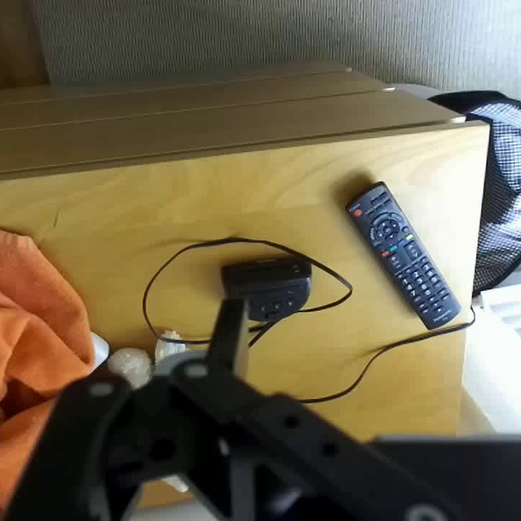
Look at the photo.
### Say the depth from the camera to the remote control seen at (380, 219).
Maybe 57.6 cm.

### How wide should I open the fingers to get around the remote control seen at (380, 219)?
Close to 4.9 cm.

